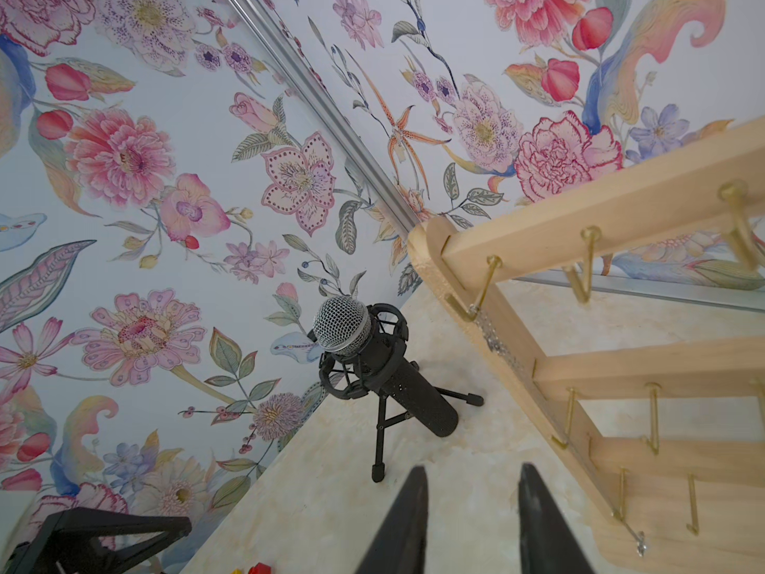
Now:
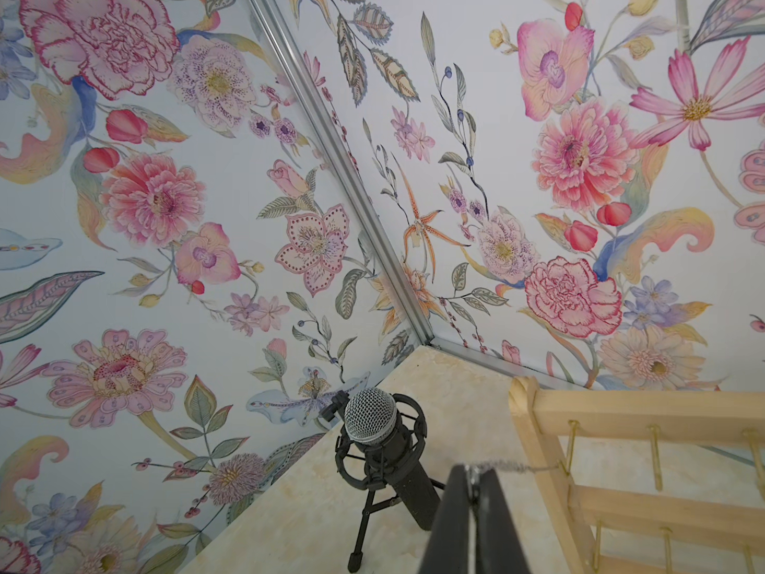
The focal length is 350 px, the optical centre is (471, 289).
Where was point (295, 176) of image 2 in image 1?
[260, 108]
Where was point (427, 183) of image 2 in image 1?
[389, 75]
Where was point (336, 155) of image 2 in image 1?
[298, 76]
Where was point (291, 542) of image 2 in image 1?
[327, 463]
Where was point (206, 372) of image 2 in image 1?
[223, 323]
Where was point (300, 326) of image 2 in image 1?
[305, 267]
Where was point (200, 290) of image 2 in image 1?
[194, 244]
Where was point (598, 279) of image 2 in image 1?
[590, 132]
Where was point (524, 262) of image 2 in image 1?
[508, 141]
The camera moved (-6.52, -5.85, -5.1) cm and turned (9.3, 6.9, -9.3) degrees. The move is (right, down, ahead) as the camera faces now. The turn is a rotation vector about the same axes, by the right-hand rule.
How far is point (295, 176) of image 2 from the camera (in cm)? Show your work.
Same point in image 1: (260, 108)
Lens distortion: small, but non-square pixels can throw off triangulation
Depth by eye ~ 66.1 cm
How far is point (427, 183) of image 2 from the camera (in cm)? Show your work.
Same point in image 1: (389, 75)
Lens distortion: small, but non-square pixels can throw off triangulation
Depth by eye ~ 57.5 cm
